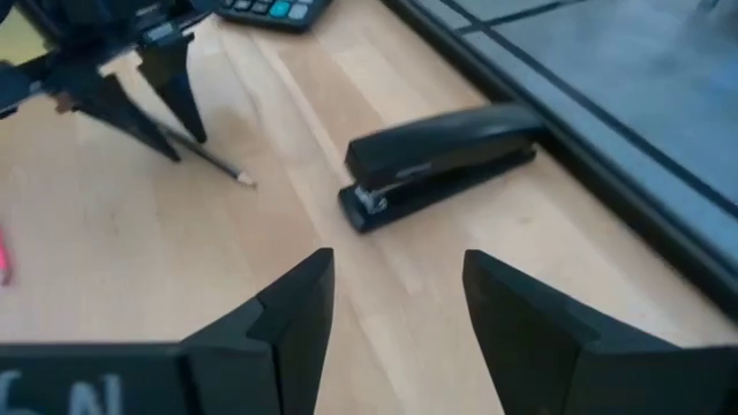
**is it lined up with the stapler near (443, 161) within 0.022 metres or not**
no

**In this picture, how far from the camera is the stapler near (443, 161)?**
0.234 metres

